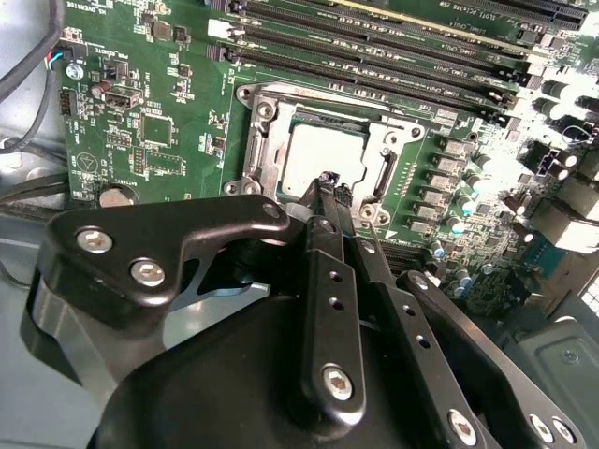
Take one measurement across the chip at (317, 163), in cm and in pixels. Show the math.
Actual size ≈ 4.3 cm
Edge pixels: (288, 157), (363, 173)
Size in the image = √((363 - 288)² + (173 - 157)²) = 77 px
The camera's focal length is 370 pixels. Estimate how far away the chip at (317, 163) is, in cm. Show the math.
Depth = focal length · actual size / size in the image = 370 · 4.3 / 77 = 20.7 cm
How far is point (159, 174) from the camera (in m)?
0.217
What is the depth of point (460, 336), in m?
0.100
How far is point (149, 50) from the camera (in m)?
0.183
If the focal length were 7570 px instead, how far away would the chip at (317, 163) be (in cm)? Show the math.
Depth = focal length · actual size / size in the image = 7570 · 4.3 / 77 = 422.7 cm
